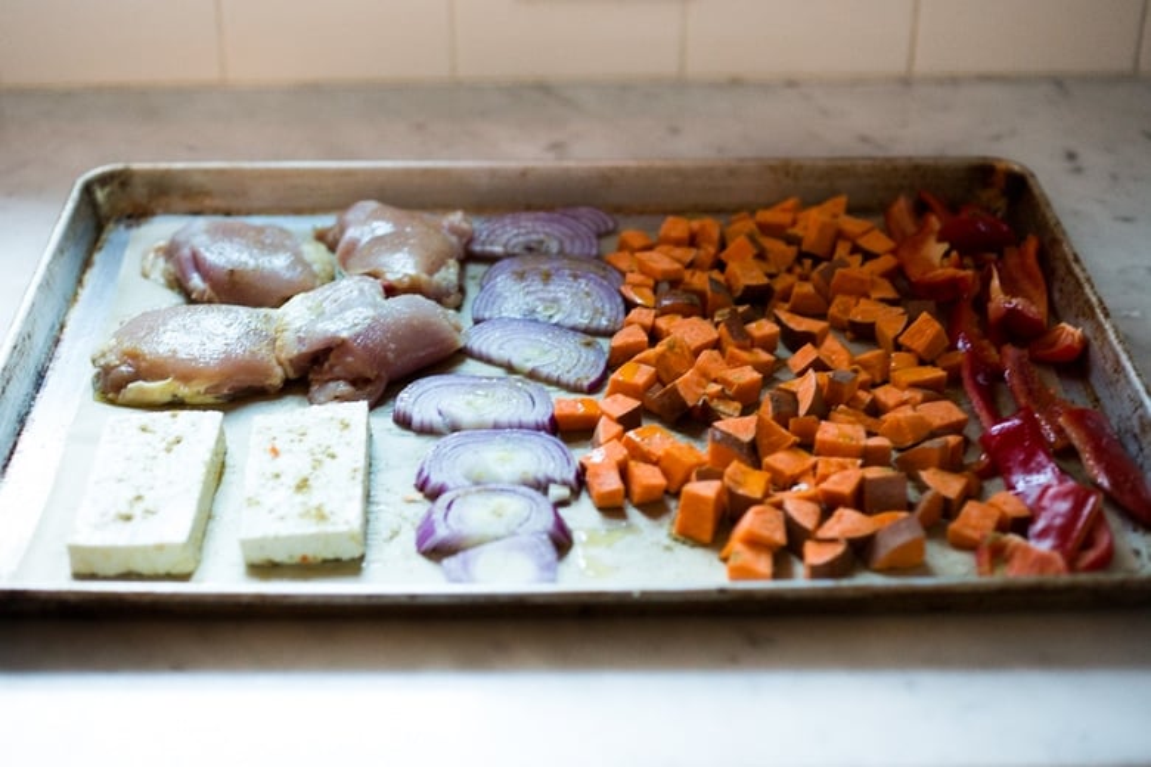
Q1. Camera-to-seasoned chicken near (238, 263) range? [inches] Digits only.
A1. 39.4

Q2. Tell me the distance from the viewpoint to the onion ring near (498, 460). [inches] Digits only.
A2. 35.2

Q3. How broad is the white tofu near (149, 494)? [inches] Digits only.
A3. 2.1

